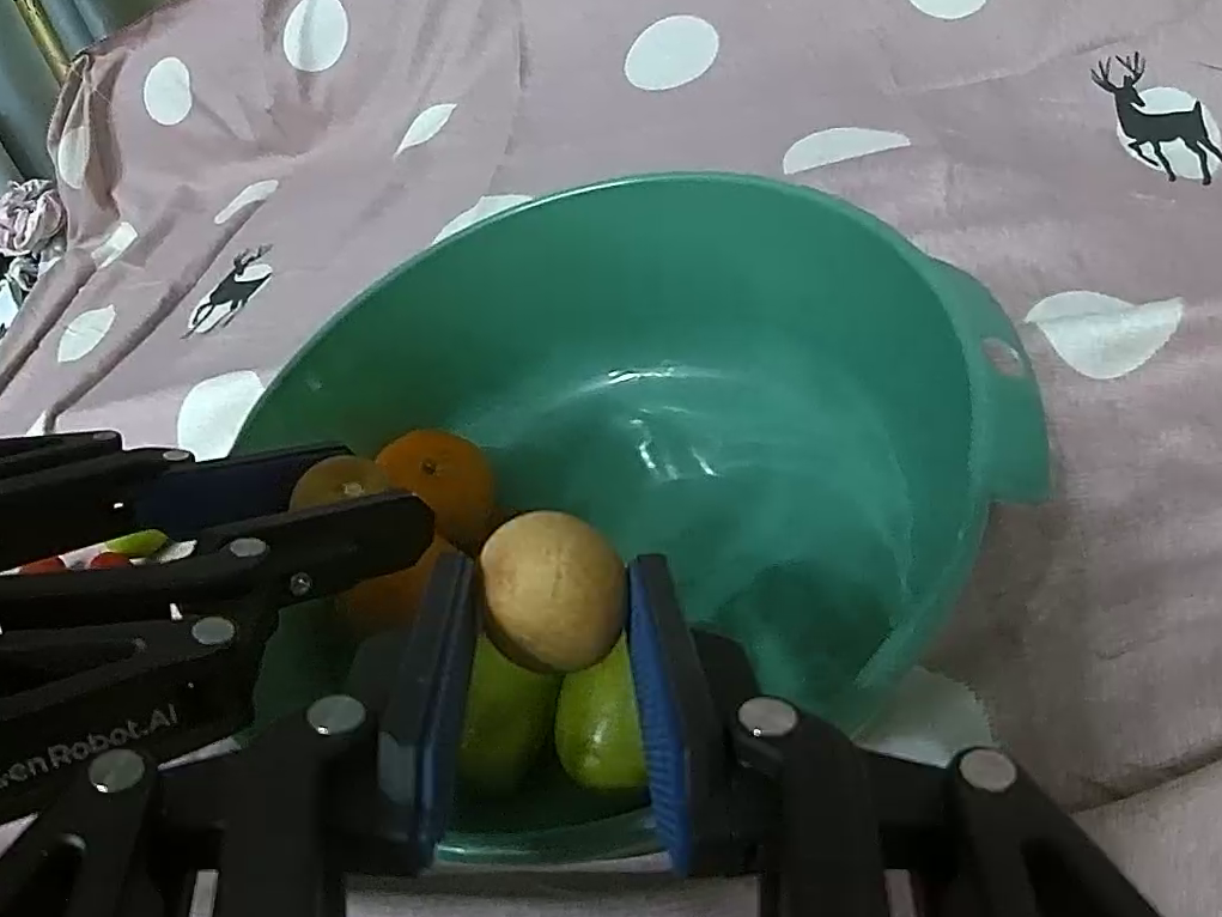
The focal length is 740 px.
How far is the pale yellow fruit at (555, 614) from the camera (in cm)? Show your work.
True size ≈ 2.6 cm
Opposite edges: (545, 511), (562, 674)
Size in the image = √((562 − 545)² + (674 − 511)²) = 164 px
Distance = focal length × true size / size in the image = 740 × 2.6 / 164 = 11.7 cm
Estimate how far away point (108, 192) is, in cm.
66.4
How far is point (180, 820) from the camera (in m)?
0.060
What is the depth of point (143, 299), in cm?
53.1
